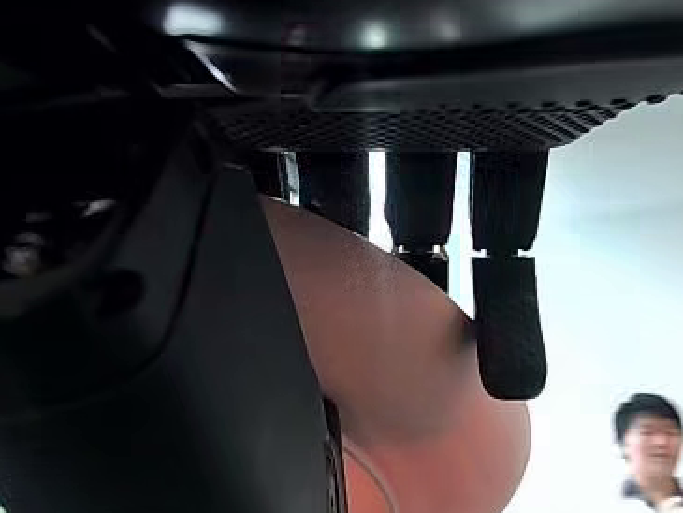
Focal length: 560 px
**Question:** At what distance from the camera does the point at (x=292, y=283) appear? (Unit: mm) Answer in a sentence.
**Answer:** The point at (x=292, y=283) is at a depth of 110 millimetres.

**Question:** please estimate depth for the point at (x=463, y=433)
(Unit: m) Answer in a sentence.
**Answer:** The camera is separated from the point at (x=463, y=433) by 0.123 metres.

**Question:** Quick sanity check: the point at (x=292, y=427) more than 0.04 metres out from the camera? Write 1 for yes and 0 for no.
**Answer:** 1

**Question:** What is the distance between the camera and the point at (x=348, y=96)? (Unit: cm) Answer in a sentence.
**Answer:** Seen from the camera, the point at (x=348, y=96) lies at a depth of 6.2 centimetres.

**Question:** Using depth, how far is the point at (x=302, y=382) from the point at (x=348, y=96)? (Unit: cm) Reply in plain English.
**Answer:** Straight-line distance, the point at (x=302, y=382) to the point at (x=348, y=96): 4.1 centimetres.

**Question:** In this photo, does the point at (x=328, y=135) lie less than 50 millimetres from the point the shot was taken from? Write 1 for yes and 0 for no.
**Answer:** 0

